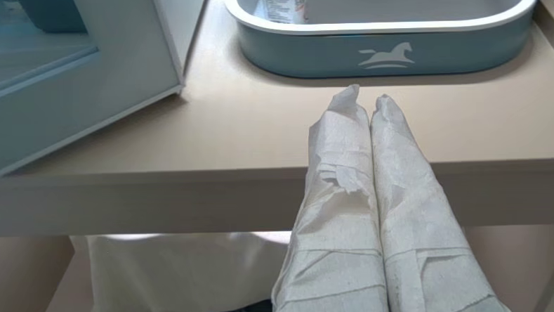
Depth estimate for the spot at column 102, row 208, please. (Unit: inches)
Roughly 18.3 in
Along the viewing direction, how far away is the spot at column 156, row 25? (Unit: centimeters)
Roughly 43.6 cm
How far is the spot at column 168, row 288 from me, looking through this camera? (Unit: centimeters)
Roughly 75.4 cm
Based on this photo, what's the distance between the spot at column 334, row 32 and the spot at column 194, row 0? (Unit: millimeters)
Roughly 212 mm
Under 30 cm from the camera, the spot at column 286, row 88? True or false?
False
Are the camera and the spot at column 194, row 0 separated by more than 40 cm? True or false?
True
